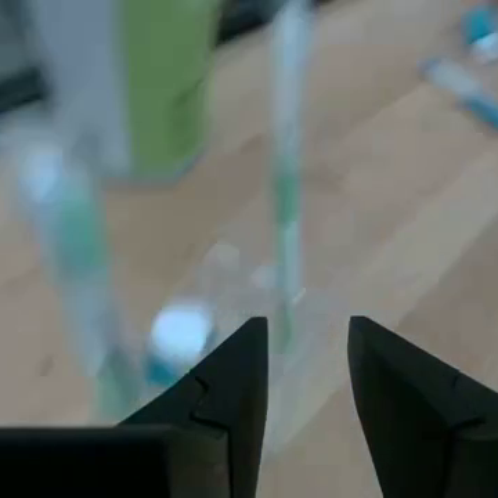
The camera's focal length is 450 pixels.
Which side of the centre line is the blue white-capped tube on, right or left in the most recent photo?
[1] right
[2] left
[1] right
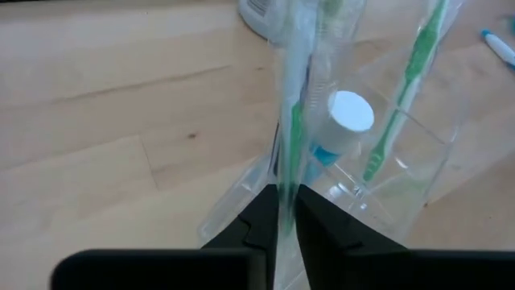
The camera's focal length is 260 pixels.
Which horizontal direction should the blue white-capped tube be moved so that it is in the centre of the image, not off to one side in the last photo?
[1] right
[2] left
[2] left
